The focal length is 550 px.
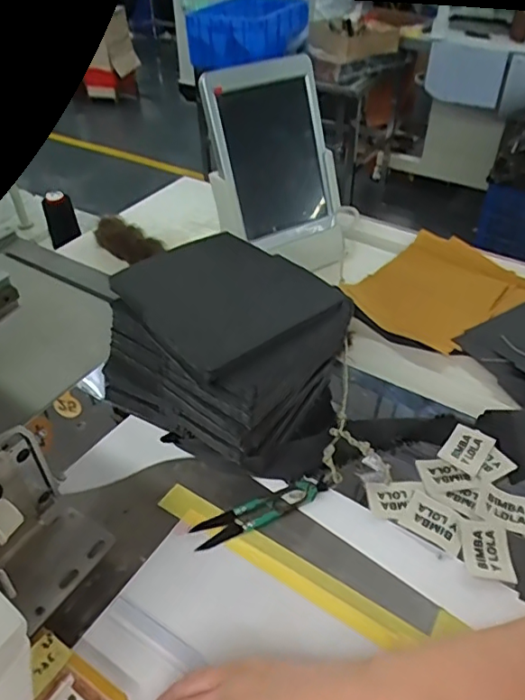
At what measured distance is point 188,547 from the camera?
419 mm

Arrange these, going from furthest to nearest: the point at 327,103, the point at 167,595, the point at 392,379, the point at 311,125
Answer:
the point at 327,103 → the point at 311,125 → the point at 392,379 → the point at 167,595

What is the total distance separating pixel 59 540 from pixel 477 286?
1.861 feet

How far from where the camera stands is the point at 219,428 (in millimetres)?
444

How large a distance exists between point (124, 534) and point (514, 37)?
1772mm

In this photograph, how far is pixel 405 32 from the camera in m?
1.82

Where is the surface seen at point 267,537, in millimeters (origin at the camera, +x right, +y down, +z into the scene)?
(4, 144, 424)

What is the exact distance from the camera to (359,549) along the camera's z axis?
417 millimetres

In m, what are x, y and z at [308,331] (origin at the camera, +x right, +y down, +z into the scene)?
(0.038, -0.015, 0.455)

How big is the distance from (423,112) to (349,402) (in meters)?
2.29

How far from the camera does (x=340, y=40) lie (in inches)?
71.53

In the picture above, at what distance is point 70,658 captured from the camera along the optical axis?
341mm

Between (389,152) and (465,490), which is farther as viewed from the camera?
(389,152)

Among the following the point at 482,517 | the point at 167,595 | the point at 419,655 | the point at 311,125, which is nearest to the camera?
the point at 419,655

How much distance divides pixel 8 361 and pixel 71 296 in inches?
4.73

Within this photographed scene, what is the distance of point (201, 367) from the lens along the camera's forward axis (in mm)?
420

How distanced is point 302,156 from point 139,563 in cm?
48.1

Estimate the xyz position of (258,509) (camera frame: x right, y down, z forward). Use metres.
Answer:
(-0.003, 0.127, 0.438)

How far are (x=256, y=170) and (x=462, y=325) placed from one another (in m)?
0.33

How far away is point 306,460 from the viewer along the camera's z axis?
47.6 cm

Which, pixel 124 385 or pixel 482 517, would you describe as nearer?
pixel 482 517

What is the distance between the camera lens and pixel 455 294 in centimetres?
70.2

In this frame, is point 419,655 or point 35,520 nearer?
point 419,655
